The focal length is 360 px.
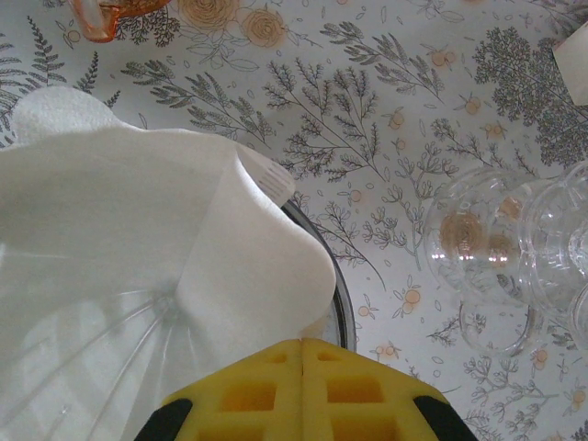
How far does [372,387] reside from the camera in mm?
70

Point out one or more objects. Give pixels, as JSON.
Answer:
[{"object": "paper coffee filter", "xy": [138, 230]}]

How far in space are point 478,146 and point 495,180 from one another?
0.033 m

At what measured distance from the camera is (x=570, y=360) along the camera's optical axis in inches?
12.62

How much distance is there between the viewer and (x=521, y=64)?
0.300m

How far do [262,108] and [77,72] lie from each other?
0.123m

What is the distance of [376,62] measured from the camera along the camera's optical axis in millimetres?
274

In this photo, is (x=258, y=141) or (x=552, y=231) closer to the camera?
(x=552, y=231)

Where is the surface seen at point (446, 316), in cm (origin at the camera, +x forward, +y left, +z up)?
(29.4, -12.3, -7.9)

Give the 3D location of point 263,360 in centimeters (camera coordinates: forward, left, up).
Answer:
(7.8, 0.7, -3.1)

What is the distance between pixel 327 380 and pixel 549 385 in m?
0.351

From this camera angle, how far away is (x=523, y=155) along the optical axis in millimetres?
303

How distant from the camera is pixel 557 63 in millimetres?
305

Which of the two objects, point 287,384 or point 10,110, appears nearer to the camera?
point 287,384

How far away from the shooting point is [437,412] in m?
0.058

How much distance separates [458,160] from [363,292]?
13.3cm

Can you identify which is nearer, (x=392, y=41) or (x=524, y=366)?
(x=392, y=41)

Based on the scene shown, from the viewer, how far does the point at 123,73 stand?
0.786 feet
